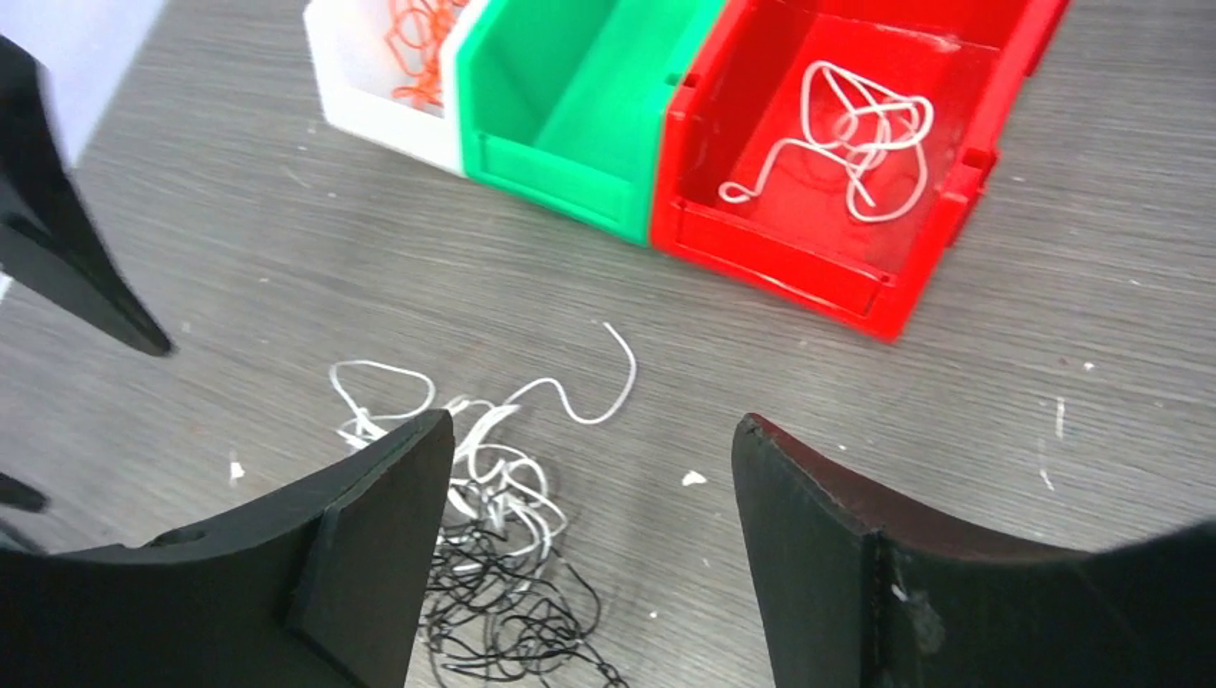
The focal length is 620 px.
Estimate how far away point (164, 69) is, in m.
0.53
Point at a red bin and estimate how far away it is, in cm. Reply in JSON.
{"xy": [951, 50], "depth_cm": 30.9}
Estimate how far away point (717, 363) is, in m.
0.30
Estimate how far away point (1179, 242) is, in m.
0.26
